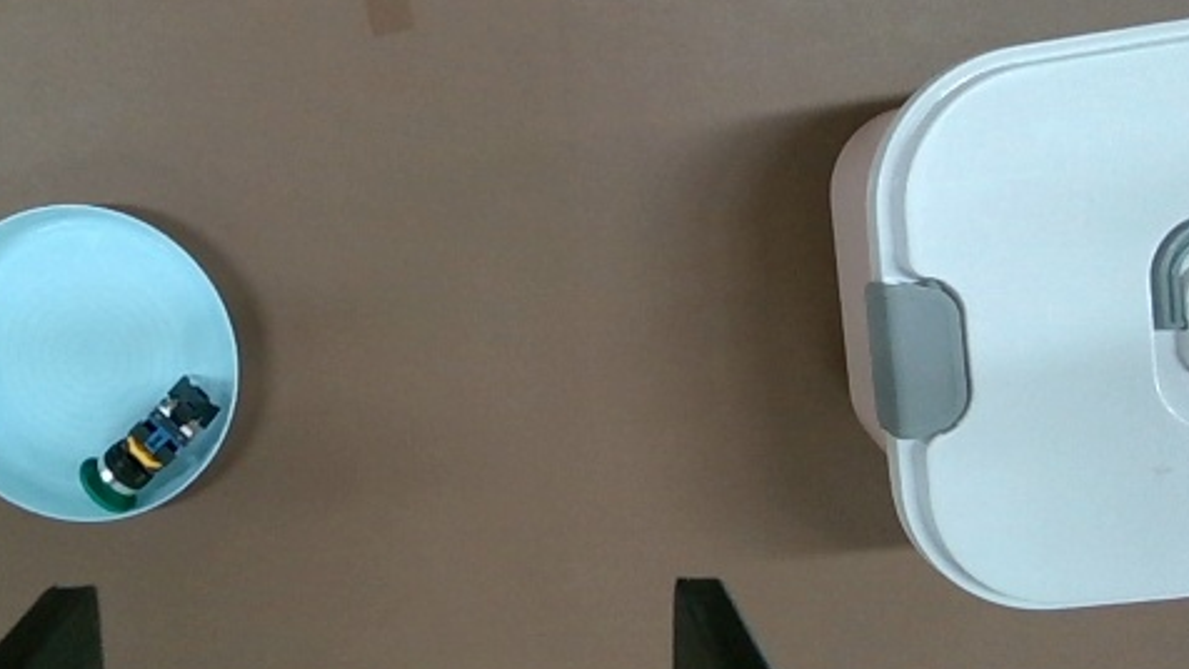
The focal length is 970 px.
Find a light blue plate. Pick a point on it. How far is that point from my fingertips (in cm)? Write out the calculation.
Where the fingertips would meet: pixel (394, 598), depth ≈ 16.4 cm
Light blue plate: pixel (73, 310), depth ≈ 56.3 cm
Forward = object depth − fingertip depth = 56.3 − 16.4 = 39.9 cm
Right of the fingertips ≈ -21.2 cm
Down from the fingertips ≈ -1.7 cm
Straight-line distance = √(forward² + right² + down²) = √(39.9² + (-21.2)² + (-1.7)²) = 45.2 cm
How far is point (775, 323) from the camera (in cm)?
54.4
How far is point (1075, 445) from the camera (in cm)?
38.9
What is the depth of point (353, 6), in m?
0.538
